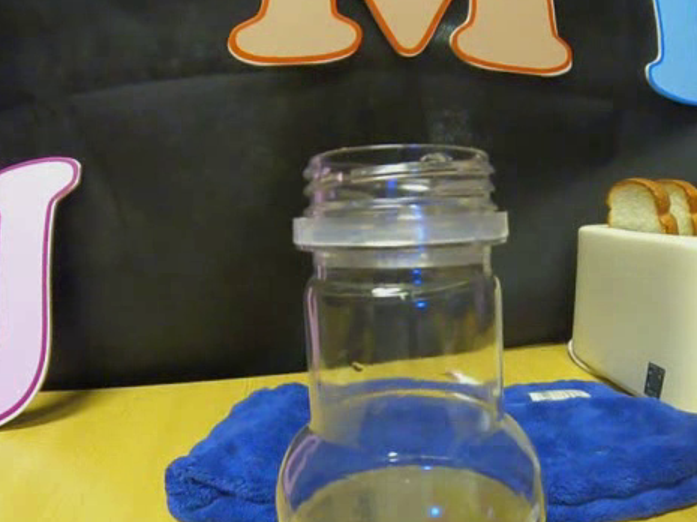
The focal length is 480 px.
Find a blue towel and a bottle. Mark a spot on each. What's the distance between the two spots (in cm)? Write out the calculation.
Blue towel: at (631, 453), depth: about 24.2 cm
Bottle: at (411, 506), depth: about 8.3 cm
Difference across the image: about 12.8 cm
Depth difference = 24.2 - 8.3 = 15.9 cm
Straight-line distance = sqrt(difference across the image^2 + depth difference^2) = sqrt(12.8^2 + 15.9^2) = 20.4 cm
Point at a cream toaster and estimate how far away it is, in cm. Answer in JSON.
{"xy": [678, 293], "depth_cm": 31.1}
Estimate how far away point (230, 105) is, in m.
0.368
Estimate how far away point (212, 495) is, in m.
0.232
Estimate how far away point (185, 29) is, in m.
0.324
